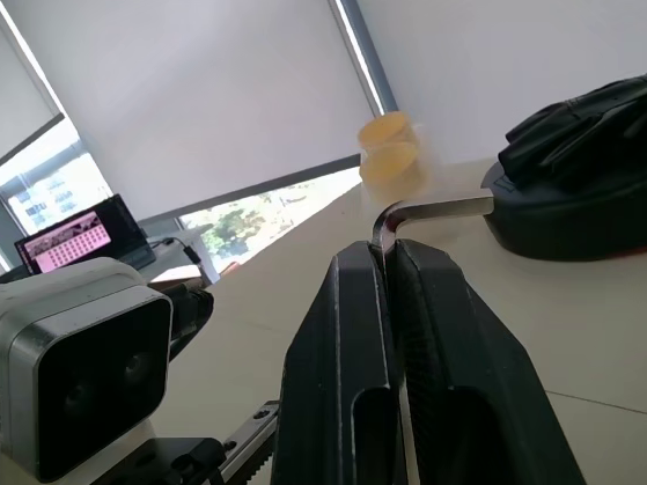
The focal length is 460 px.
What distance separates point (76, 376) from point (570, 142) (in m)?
0.346

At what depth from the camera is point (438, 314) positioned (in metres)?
0.067

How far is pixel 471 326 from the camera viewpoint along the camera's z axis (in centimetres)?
6.6

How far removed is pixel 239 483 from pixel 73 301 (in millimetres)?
75

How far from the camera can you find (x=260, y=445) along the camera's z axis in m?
0.161

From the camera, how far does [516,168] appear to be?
374 millimetres

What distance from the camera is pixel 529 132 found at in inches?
15.30

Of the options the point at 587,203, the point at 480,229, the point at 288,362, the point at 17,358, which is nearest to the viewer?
the point at 288,362

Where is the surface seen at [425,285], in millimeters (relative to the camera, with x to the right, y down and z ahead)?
(16, 7, 73)

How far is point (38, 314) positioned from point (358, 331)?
0.086 m

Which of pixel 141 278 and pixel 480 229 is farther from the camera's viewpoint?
pixel 480 229

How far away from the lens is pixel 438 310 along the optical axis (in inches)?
2.67

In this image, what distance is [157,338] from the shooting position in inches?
5.25

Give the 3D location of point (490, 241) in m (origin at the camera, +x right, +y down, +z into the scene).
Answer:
(0.149, -0.001, 0.408)

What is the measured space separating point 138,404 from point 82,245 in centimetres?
148.2

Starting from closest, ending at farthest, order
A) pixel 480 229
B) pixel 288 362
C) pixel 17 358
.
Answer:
pixel 288 362, pixel 17 358, pixel 480 229

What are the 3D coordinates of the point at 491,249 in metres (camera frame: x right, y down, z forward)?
(0.145, 0.006, 0.395)

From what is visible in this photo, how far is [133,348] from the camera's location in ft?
0.412

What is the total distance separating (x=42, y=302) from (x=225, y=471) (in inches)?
2.91

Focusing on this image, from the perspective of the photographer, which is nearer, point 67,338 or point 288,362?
point 288,362

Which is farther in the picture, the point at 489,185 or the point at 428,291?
the point at 489,185

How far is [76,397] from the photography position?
112 mm
